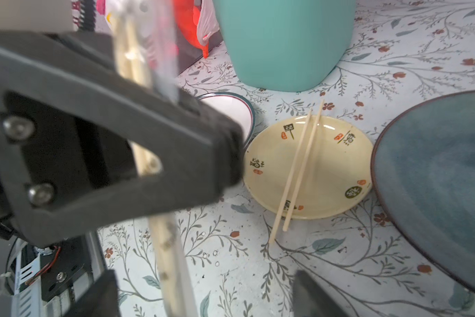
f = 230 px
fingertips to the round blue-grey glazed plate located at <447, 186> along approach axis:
0.122 metres.
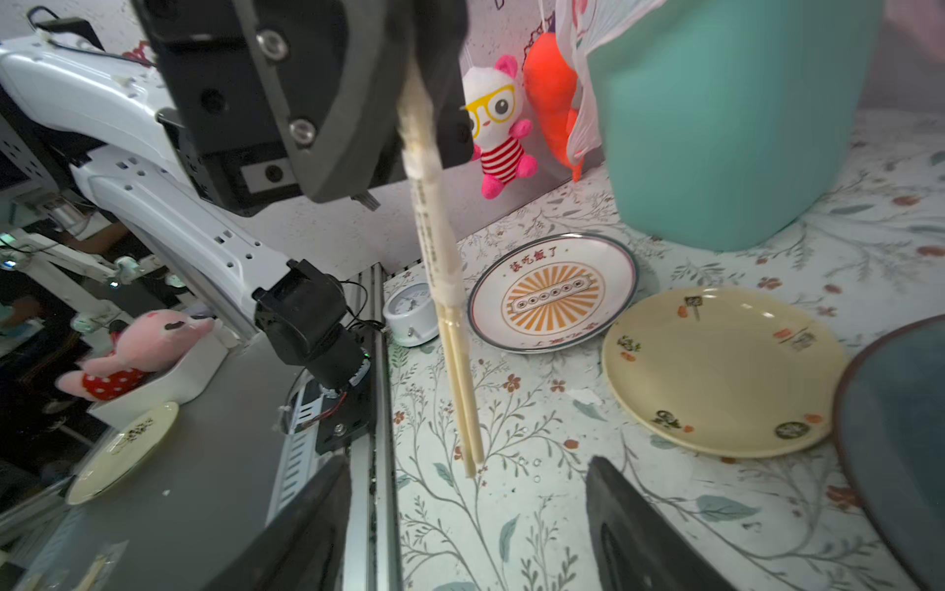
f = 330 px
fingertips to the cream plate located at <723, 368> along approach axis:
0.145 metres.
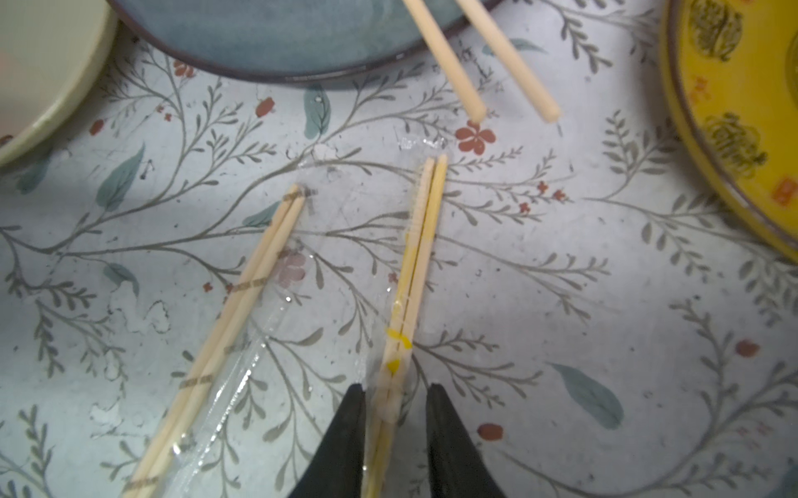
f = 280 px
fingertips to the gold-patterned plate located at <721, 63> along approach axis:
0.055 metres.
